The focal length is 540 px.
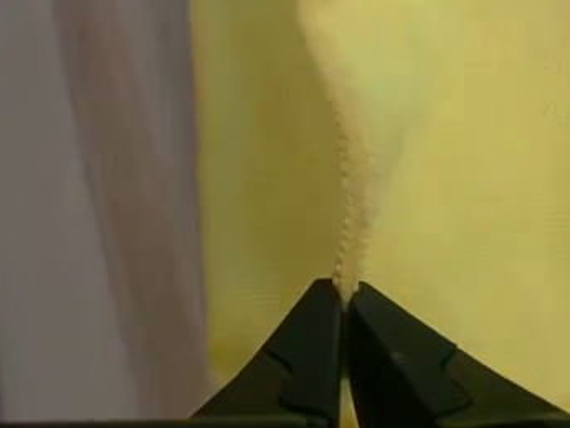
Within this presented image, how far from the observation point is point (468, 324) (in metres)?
0.16

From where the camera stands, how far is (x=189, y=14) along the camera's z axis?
232mm

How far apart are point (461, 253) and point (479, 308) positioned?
17 mm

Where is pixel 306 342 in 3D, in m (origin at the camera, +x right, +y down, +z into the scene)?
(0.003, 0.018, 0.075)

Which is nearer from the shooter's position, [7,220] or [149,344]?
[149,344]

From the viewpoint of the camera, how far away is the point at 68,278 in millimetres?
225

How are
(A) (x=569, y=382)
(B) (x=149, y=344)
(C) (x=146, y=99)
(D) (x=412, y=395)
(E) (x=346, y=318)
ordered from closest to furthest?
1. (D) (x=412, y=395)
2. (E) (x=346, y=318)
3. (A) (x=569, y=382)
4. (B) (x=149, y=344)
5. (C) (x=146, y=99)

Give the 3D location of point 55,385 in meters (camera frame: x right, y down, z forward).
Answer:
(-0.091, 0.069, 0.217)

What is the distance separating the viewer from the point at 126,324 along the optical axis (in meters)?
0.21

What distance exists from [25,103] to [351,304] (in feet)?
0.71

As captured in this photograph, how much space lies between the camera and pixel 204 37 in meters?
0.22

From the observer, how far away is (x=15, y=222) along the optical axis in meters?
0.24

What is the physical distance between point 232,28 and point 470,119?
4.09 inches

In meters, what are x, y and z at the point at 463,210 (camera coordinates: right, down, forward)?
(0.056, -0.001, 0.167)

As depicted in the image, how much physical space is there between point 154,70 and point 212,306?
0.347 ft

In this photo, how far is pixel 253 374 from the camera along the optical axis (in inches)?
2.63

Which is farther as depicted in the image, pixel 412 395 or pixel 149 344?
pixel 149 344

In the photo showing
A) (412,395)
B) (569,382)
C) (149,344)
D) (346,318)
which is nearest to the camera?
(412,395)

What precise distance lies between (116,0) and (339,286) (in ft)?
0.67

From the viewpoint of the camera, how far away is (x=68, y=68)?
248 millimetres

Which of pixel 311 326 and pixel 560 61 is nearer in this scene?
pixel 311 326

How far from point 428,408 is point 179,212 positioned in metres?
0.17

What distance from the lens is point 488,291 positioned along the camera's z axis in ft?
0.53
